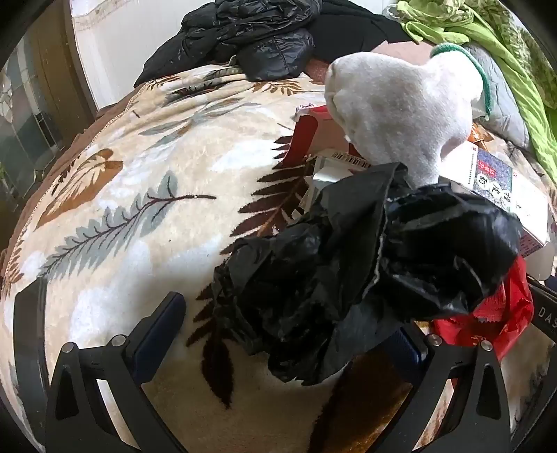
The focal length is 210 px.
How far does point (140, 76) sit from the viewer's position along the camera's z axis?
402 millimetres

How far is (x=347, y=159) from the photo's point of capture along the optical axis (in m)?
0.099

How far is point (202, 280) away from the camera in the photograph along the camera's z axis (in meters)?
0.112

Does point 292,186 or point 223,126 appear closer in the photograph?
point 292,186

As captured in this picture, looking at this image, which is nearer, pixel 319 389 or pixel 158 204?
pixel 319 389

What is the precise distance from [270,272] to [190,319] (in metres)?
0.065

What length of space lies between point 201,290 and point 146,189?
0.114m

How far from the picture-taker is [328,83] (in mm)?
72

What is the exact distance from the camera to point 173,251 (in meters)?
0.122

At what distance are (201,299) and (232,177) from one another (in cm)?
9.4

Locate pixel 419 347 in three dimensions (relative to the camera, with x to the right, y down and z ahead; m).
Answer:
(0.054, 0.043, 0.059)

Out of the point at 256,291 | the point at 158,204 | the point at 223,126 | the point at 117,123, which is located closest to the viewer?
the point at 256,291

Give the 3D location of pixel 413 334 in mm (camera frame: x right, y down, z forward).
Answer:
(55, 41, 66)

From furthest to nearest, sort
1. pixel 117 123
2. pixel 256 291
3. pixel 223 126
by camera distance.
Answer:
pixel 117 123
pixel 223 126
pixel 256 291

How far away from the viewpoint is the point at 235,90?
313 mm

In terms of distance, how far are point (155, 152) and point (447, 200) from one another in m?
0.263

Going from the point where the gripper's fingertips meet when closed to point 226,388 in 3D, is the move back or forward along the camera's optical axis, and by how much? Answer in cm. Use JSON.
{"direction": "back", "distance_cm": 5.4}

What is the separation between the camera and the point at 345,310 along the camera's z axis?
5.3 cm

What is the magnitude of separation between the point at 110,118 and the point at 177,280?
0.490 m

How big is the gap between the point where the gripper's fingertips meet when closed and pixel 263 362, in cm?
5.2

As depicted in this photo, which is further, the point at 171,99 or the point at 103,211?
the point at 171,99

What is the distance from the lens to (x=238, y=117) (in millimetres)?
198

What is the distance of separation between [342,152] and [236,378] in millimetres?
122

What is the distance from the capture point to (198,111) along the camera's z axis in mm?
276

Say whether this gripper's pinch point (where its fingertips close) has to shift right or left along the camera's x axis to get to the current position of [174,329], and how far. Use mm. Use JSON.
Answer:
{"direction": "left", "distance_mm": 50}

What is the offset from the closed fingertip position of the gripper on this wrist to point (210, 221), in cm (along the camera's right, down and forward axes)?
(-4.4, -4.2, 0.6)

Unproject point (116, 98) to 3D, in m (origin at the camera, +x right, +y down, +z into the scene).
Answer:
(-0.725, -0.605, 0.613)
